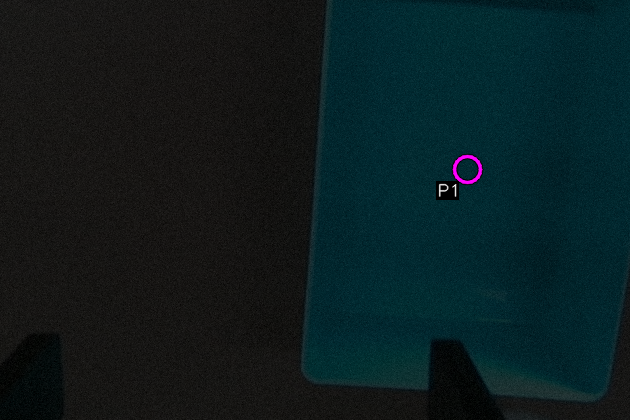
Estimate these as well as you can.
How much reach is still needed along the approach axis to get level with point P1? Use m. 0.393m
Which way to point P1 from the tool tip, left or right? Right
